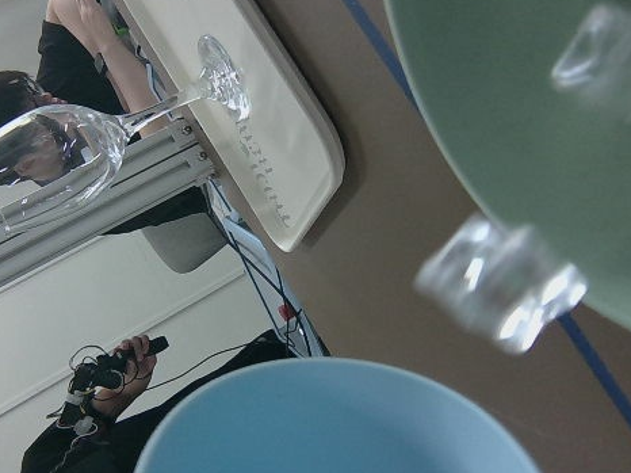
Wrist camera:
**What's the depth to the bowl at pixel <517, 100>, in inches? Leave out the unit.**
7

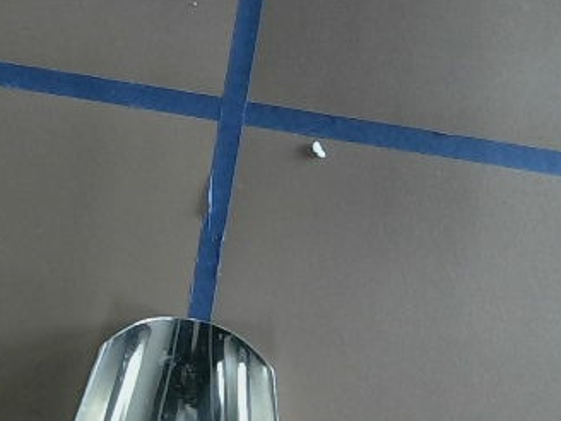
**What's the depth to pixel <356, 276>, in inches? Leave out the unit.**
13

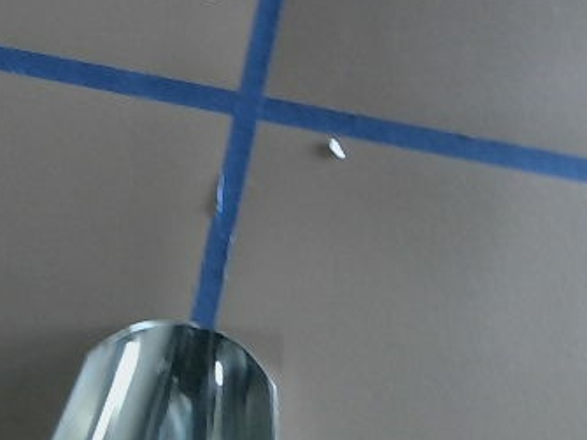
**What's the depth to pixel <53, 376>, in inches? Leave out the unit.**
12

